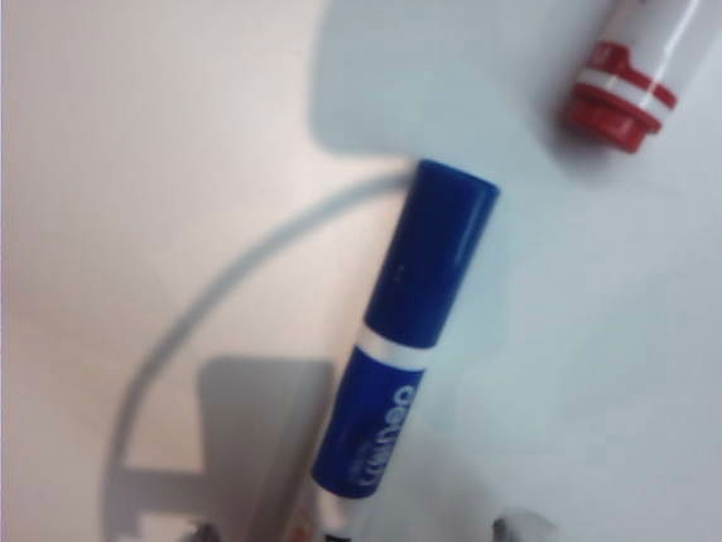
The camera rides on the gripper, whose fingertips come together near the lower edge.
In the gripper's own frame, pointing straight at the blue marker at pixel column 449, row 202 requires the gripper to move up.
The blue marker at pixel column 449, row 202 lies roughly 2.2 inches from the fingertips.
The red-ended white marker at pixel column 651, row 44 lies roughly 3.5 inches from the fingertips.
